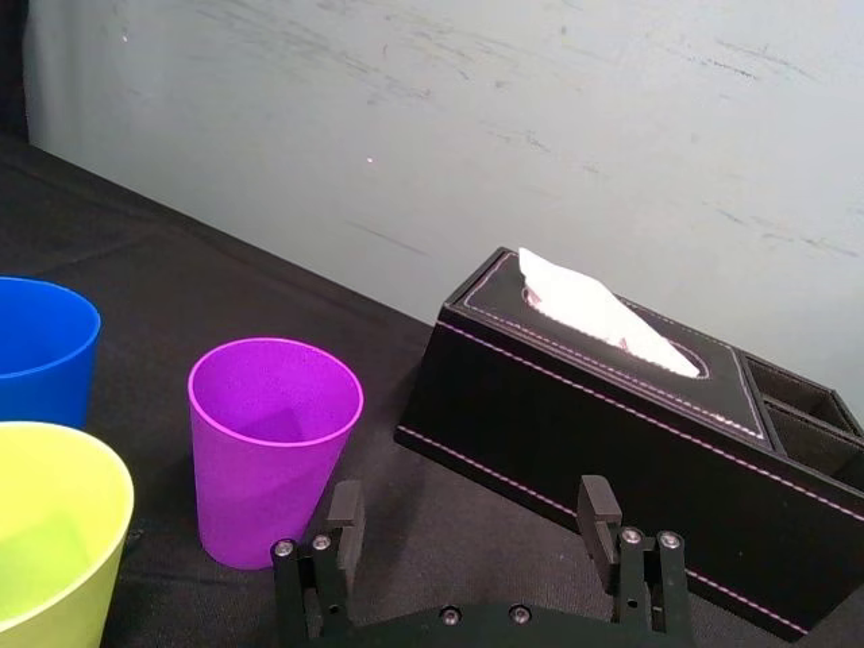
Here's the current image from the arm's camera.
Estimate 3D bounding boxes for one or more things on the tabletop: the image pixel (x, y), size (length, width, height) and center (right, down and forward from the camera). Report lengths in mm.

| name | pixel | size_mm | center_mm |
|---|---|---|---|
| purple plastic cup | [273, 419] | [61, 61, 82] | [-69, 57, 218] |

